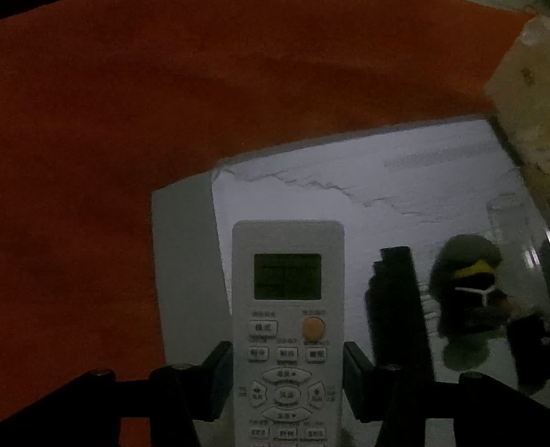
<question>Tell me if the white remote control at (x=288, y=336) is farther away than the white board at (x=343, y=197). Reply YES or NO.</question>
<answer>NO</answer>
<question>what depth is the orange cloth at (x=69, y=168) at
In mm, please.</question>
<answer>270 millimeters</answer>
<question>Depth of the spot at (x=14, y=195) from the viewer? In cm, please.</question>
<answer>26 centimeters</answer>
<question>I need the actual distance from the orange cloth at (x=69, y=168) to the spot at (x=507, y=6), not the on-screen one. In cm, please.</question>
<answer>152 centimeters</answer>
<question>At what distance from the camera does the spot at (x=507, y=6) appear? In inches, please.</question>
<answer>41 inches</answer>
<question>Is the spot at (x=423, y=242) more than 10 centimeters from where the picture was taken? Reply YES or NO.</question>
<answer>YES</answer>
